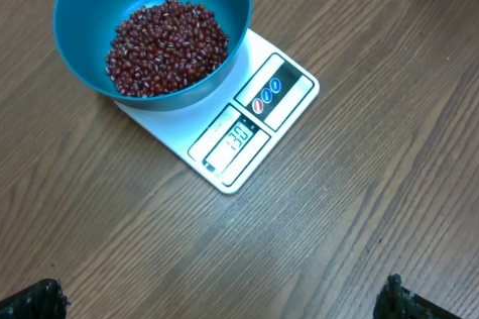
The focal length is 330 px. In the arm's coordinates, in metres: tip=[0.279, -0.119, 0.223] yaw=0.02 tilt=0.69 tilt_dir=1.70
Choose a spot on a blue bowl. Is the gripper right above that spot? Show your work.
Blue bowl: at (87, 19)
Where the gripper would land: (243, 270)
Gap right in the picture ≈ -0.143 m
Gap up in the picture ≈ 0.226 m
Picture right, in the arm's axes = (cos(yaw), sin(yaw)) = (cos(0.02), sin(0.02)) = (1.000, 0.020)
Picture up, in the arm's axes = (-sin(yaw), cos(yaw)) = (-0.020, 1.000)
Move = gap right × picture right + gap up × picture up = -0.143 × (1.000, 0.020) + 0.226 × (-0.020, 1.000) = (-0.148, 0.223) m
Goal = tip + move = (0.279, -0.119) + (-0.148, 0.223) = (0.131, 0.104) m
Length of the move = √((-0.148)² + 0.223²) = 0.268 m
Lined up (within 0.02 m)? 0.268 ≥ 0.02, so no
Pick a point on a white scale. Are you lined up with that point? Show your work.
White scale: at (221, 132)
Where the gripper would land: (243, 270)
Gap right in the picture ≈ -0.021 m
Gap up in the picture ≈ 0.134 m
Picture right, in the arm's axes = (cos(yaw), sin(yaw)) = (cos(0.02), sin(0.02)) = (1.000, 0.020)
Picture up, in the arm's axes = (-sin(yaw), cos(yaw)) = (-0.020, 1.000)
Move = gap right × picture right + gap up × picture up = -0.021 × (1.000, 0.020) + 0.134 × (-0.020, 1.000) = (-0.024, 0.134) m
Goal = tip + move = (0.279, -0.119) + (-0.024, 0.134) = (0.255, 0.015) m
Length of the move = √((-0.024)² + 0.134²) = 0.136 m
Lined up (within 0.02 m)? 0.136 ≥ 0.02, so no
